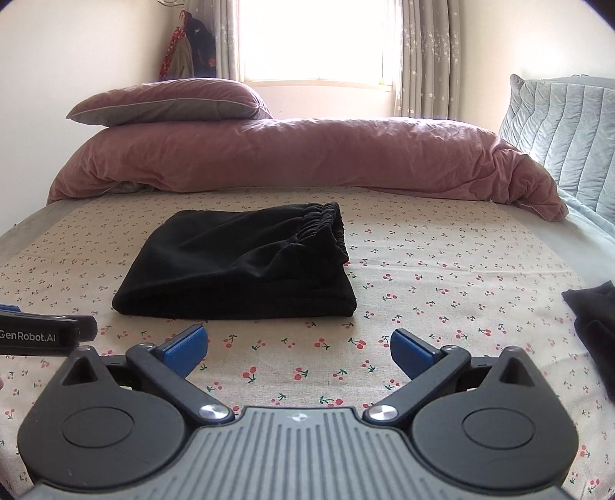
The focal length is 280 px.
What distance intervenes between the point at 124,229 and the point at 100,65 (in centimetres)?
168.4

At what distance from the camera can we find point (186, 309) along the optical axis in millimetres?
291

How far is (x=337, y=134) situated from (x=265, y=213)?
1.237 feet

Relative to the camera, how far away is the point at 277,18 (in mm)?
1847

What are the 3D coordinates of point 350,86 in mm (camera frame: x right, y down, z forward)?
(452, -1542, 2130)

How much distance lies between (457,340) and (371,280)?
0.139m

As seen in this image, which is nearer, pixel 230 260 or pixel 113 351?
pixel 113 351

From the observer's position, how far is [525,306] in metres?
0.306

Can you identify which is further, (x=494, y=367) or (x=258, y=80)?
(x=258, y=80)

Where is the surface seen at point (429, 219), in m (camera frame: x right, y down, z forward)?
(0.285, -0.097, 0.572)

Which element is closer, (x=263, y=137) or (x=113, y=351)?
(x=113, y=351)

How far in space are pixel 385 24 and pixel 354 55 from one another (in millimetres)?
445

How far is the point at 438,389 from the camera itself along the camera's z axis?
65 millimetres

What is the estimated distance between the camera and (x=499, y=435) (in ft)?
0.135

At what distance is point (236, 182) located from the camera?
67.0 cm

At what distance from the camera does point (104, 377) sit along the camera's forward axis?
0.198 feet

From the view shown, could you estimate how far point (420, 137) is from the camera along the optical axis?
680 millimetres
